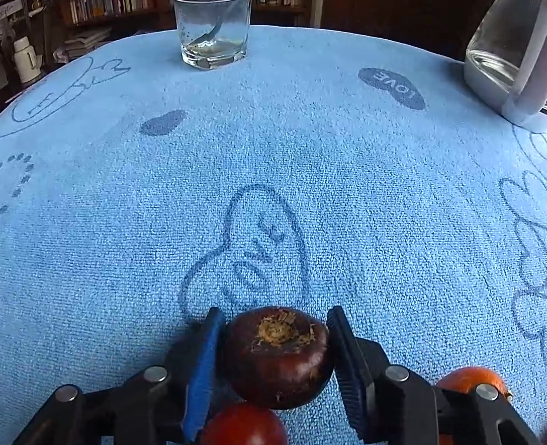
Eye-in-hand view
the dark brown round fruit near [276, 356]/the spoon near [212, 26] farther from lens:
spoon
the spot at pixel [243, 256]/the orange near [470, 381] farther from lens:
spot at pixel [243, 256]
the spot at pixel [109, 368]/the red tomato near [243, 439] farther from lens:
spot at pixel [109, 368]
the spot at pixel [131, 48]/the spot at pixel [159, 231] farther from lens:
spot at pixel [131, 48]
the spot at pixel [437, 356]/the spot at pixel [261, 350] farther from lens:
spot at pixel [437, 356]
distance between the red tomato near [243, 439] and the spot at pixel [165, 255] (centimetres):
9
